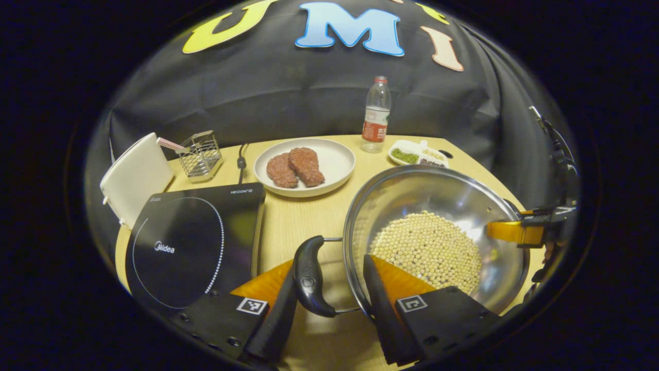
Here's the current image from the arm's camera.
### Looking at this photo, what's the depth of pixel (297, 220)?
About 245 mm.

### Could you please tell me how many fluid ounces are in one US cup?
8 fluid ounces

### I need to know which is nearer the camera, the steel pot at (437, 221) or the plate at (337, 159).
The steel pot.

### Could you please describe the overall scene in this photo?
A light wooden table stands in front of a dark cloth backdrop with colourful letters on it. On the table are a black Midea cooktop, a wire basket, a white plate with brown, meat-like pieces, a plastic bottle, a small dish and a shiny metal pan full of pale round pieces. Black and orange gripper fingers reach in from the bottom of the view.

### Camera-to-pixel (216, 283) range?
About 105 mm.

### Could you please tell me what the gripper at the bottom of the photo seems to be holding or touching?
It appears to be at the black handle of the metal pan, though it is hard to tell whether it is gripping it firmly.

